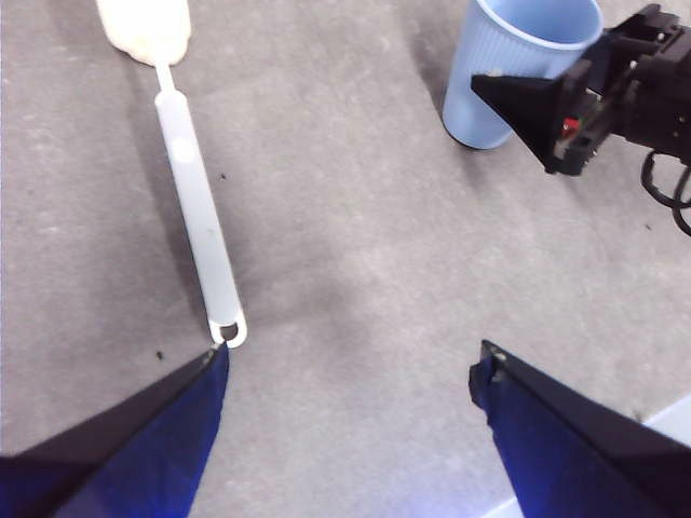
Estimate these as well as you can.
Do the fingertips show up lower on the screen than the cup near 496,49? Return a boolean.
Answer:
True.
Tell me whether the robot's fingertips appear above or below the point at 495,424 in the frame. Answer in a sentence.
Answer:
The robot's fingertips appear above the point at 495,424 in the frame.
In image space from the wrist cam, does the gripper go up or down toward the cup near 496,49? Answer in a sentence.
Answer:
It has to go up to point at the cup near 496,49.
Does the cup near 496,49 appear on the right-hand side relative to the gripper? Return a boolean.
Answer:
True
